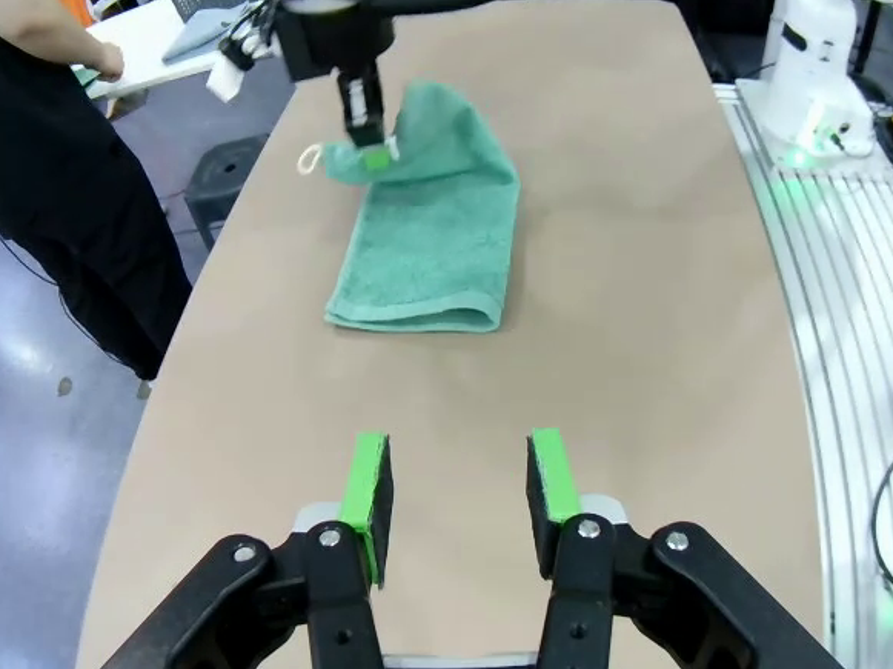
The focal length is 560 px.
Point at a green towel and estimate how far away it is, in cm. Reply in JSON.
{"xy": [424, 266], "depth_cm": 53.3}
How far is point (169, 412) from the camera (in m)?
0.480
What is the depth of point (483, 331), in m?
0.484
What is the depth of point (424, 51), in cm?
78.3
